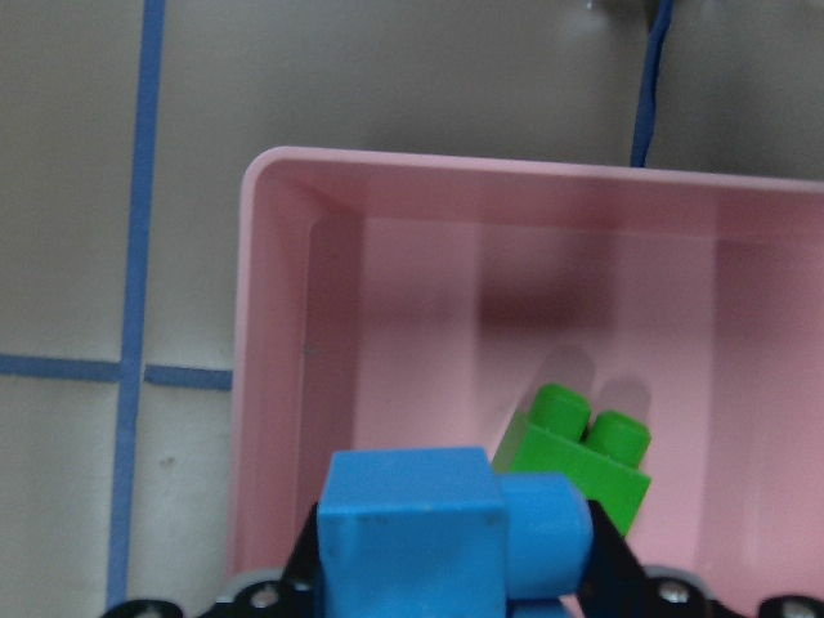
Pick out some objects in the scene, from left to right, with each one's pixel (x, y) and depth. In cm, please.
- pink plastic bin: [385, 300], 29.7 cm
- green toy block: [603, 461], 27.7 cm

